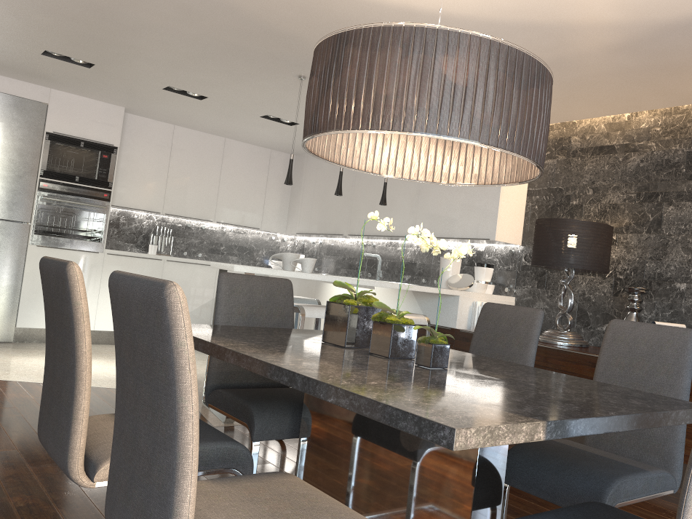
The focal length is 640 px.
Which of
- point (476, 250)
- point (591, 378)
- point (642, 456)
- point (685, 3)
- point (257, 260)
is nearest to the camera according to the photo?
point (642, 456)

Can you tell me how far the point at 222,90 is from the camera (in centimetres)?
578

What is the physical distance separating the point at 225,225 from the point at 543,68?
669 cm

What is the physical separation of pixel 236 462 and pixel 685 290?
144 inches

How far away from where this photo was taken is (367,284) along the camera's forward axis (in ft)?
15.4

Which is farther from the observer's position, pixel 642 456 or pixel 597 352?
pixel 597 352

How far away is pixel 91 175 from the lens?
6913 mm

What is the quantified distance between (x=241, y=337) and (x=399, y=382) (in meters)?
0.81

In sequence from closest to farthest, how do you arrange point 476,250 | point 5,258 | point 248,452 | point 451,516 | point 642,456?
point 451,516
point 248,452
point 642,456
point 476,250
point 5,258

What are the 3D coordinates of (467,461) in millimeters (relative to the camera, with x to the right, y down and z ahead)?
(327, 547, 1706)

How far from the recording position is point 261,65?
4.88 m

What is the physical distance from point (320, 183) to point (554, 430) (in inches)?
267

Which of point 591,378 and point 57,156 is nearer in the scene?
point 591,378

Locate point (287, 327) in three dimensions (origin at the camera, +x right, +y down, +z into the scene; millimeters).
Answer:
(-267, 315, 3040)

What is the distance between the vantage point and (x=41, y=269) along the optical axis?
76.4 inches

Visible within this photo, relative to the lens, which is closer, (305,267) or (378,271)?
(305,267)

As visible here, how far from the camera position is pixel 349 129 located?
180 cm

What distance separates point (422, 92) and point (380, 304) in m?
0.71

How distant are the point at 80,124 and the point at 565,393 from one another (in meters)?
6.31

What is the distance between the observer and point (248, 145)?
8120 millimetres

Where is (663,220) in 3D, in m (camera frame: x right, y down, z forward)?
(2.36, -0.29, 4.52)

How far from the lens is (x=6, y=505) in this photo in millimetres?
2598

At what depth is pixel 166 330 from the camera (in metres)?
1.14
